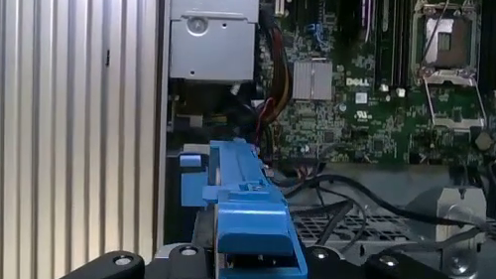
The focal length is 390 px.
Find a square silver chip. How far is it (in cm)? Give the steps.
Position in the image: (312, 73)
Endpoints: (312, 61), (312, 99)
Apparent size = 99 - 61 = 38 px
Real size ≈ 4.3 cm
Depth = focal length * real size / apparent size = 390 * 4.3 / 38 = 44.1 cm
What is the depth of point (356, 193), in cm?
45.0
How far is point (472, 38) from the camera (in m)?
0.445
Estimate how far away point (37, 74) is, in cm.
45.3
